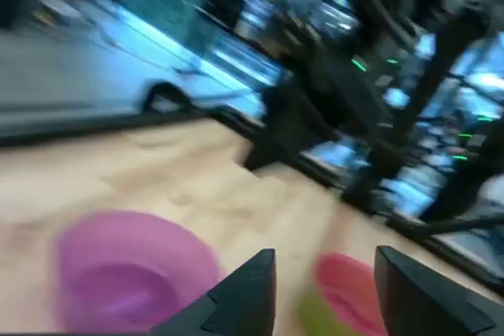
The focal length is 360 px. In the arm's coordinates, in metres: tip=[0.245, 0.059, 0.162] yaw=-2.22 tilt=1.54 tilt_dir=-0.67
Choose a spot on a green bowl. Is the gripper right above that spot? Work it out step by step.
Green bowl: at (334, 332)
Going straight down, the gripper lands: below the image
Gap right in the image ≈ 0.114 m
Gap up in the image ≈ 0.166 m
Image right, in the arm's axes = (cos(yaw), sin(yaw)) = (cos(-2.22), sin(-2.22)) = (-0.605, -0.797)
Image up, in the arm's axes = (-sin(yaw), cos(yaw)) = (0.797, -0.605)
Move = gap right × image right + gap up × image up = 0.114 × (-0.605, -0.797) + 0.166 × (0.797, -0.605) = (0.063, -0.191) m
Goal = tip + move = (0.245, 0.059) + (0.063, -0.191) = (0.308, -0.132) m
Length of the move = √(0.063² + (-0.191)²) = 0.201 m
Lined up (within 0.02 m)? 0.201 ≥ 0.02, so no
